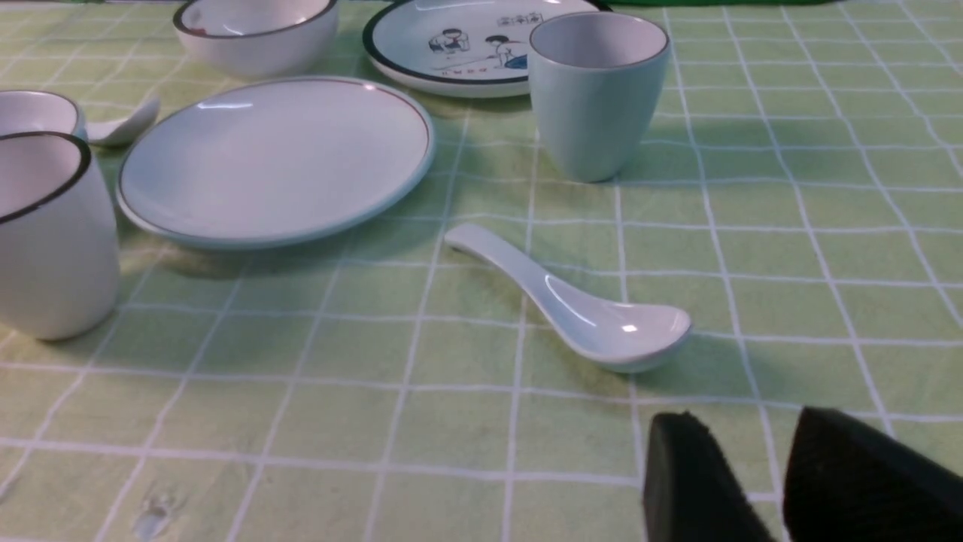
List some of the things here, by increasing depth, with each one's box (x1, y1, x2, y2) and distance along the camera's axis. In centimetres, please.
- white cup: [0, 131, 120, 340], 28.6 cm
- white spoon: [445, 224, 691, 373], 28.6 cm
- white cup: [528, 12, 670, 182], 34.0 cm
- white plate: [117, 77, 436, 250], 41.1 cm
- white spoon: [86, 95, 160, 147], 42.9 cm
- white cup: [0, 90, 87, 140], 43.9 cm
- white bowl: [173, 0, 339, 80], 43.9 cm
- white plate: [363, 0, 610, 98], 52.5 cm

